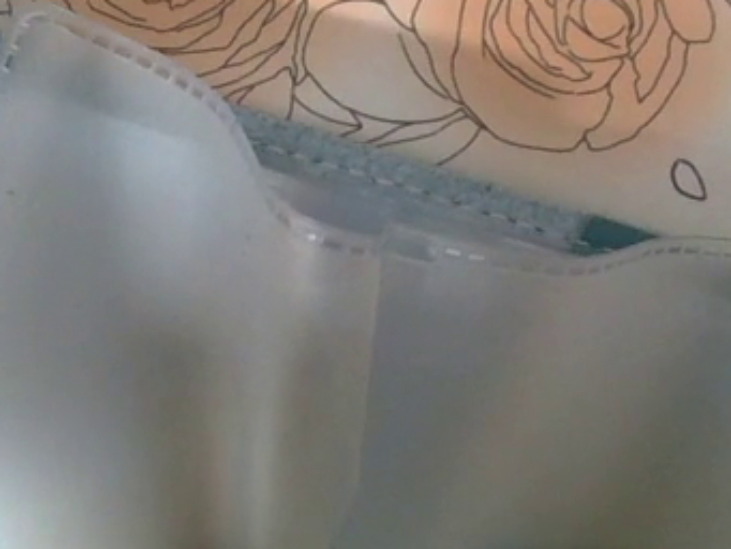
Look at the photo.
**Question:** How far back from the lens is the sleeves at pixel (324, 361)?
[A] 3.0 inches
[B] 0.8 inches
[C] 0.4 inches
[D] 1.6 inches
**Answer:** [A] 3.0 inches

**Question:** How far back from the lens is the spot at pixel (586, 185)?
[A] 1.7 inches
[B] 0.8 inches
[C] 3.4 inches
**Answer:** [C] 3.4 inches

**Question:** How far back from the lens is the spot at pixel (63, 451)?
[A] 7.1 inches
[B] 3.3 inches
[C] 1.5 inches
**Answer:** [B] 3.3 inches

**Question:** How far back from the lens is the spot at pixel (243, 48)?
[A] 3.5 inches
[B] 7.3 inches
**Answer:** [A] 3.5 inches

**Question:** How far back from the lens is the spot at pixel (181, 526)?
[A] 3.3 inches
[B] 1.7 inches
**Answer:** [A] 3.3 inches

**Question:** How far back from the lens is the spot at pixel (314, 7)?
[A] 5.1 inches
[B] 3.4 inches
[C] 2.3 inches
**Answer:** [B] 3.4 inches

